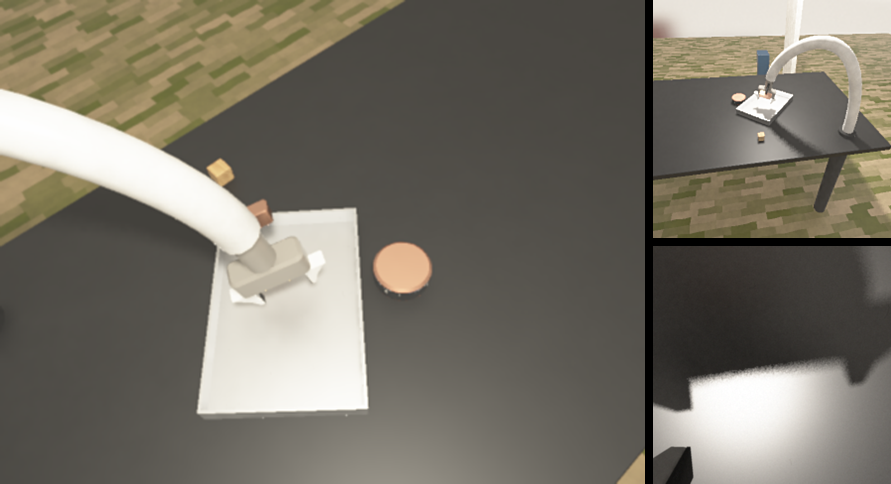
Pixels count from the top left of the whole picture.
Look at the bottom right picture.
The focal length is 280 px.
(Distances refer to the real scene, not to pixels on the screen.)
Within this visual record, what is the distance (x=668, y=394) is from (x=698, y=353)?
2.2 centimetres

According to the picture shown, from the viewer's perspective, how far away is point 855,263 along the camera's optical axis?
113 mm

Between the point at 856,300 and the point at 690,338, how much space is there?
0.071 m

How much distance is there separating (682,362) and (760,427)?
0.047 meters

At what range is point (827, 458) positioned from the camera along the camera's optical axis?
146 mm

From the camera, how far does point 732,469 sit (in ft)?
0.455

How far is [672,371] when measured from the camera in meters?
0.117

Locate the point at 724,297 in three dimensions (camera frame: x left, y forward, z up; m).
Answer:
(0.018, 0.110, 0.026)

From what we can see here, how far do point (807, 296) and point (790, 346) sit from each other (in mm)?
22

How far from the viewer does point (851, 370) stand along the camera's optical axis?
0.130 metres

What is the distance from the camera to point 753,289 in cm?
11.0

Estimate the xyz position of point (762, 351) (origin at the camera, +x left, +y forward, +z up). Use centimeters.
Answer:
(0.4, 12.0, 0.6)

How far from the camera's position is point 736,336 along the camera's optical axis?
116mm

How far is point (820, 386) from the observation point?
130 mm
